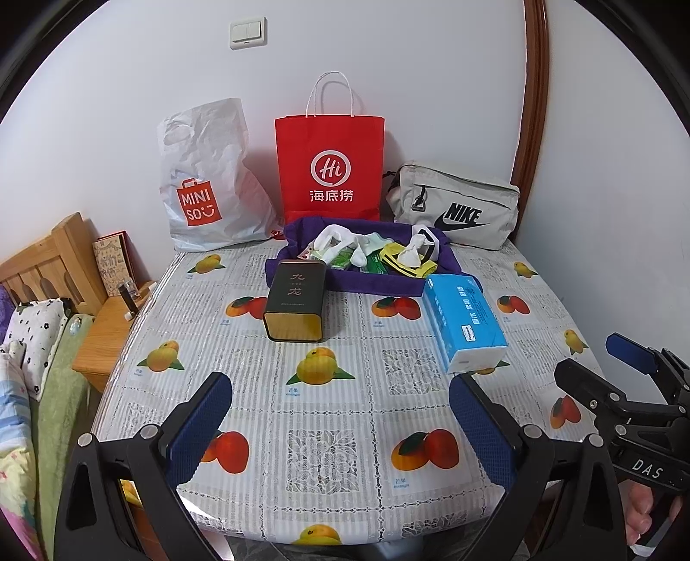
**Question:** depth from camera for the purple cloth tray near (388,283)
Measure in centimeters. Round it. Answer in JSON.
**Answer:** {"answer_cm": 45}

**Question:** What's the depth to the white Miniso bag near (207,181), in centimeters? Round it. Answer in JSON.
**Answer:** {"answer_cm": 42}

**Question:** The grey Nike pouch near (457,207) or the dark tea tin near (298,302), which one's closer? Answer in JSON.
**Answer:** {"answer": "dark tea tin"}

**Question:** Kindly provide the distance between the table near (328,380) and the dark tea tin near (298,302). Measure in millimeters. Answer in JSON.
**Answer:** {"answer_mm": 111}

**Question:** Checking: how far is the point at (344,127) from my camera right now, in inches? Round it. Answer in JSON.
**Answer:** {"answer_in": 18}

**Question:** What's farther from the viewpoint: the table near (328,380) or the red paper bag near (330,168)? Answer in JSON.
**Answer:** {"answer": "red paper bag"}

